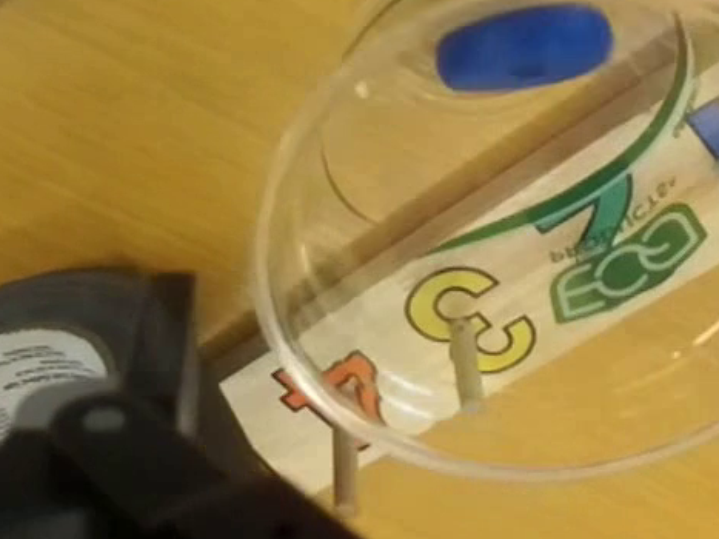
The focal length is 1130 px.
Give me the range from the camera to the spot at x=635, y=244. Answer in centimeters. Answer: 30.8 centimetres
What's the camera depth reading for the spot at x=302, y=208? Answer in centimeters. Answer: 30.2 centimetres
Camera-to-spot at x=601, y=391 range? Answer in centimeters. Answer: 34.8 centimetres
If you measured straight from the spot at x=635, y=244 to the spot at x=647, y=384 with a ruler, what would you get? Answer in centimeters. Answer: 5.7 centimetres
